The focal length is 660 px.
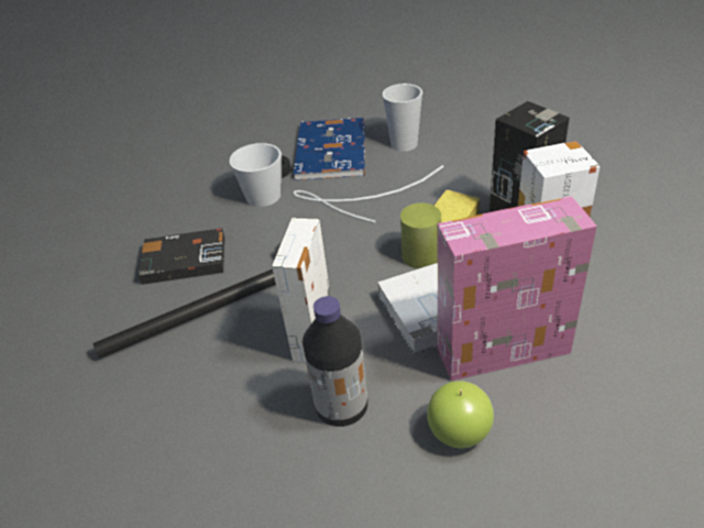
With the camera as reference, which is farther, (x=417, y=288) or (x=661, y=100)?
(x=661, y=100)

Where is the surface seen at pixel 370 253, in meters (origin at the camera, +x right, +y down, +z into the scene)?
(0.029, -0.017, 1.073)

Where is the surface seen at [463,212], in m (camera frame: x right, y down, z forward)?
(0.182, -0.083, 1.074)

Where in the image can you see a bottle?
(334, 365)

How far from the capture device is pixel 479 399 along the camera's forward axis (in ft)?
2.492

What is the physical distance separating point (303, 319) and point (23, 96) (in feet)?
3.881

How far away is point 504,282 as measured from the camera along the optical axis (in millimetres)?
767

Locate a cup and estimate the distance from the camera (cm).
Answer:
[403,114], 123.3 cm

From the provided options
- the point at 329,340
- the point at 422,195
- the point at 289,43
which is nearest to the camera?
the point at 329,340

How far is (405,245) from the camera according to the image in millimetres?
1020

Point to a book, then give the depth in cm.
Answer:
[330,149], 129.7 cm

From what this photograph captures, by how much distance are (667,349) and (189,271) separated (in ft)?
2.323

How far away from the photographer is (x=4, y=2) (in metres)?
2.183

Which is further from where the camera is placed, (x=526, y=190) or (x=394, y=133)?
(x=394, y=133)

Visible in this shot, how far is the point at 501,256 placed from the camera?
739 mm

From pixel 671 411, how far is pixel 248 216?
2.412ft

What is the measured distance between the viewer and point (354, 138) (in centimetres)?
132.1

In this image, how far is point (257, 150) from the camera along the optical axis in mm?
1202

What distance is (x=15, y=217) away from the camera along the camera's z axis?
48.70 inches

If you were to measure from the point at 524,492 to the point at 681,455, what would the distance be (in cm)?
18.9
